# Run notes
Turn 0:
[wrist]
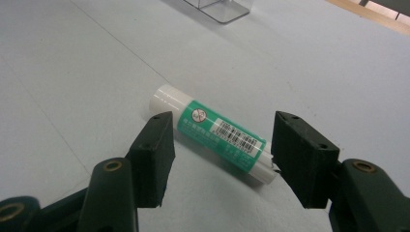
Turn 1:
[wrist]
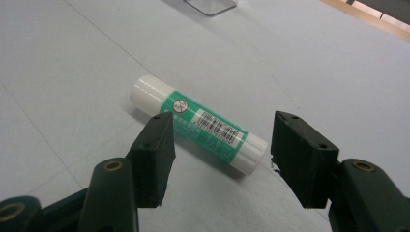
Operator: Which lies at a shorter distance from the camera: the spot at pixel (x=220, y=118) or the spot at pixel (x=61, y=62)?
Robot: The spot at pixel (x=220, y=118) sits closer.
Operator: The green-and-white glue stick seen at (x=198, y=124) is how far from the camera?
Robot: Depth: 13.4 centimeters.
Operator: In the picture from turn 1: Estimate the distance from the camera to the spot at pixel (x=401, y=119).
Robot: Its depth is about 19.7 centimeters.
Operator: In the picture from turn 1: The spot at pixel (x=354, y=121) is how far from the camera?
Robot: It's about 18.8 centimeters away.
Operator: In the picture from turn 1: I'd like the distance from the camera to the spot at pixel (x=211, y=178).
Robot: 13.9 centimeters, roughly.
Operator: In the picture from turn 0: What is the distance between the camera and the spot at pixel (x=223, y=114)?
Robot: Looks like 17.5 centimeters.
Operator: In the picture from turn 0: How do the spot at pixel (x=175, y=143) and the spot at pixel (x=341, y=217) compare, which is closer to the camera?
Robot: The spot at pixel (x=341, y=217) is closer to the camera.
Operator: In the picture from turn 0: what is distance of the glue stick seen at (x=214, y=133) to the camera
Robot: Close to 13.6 centimeters.
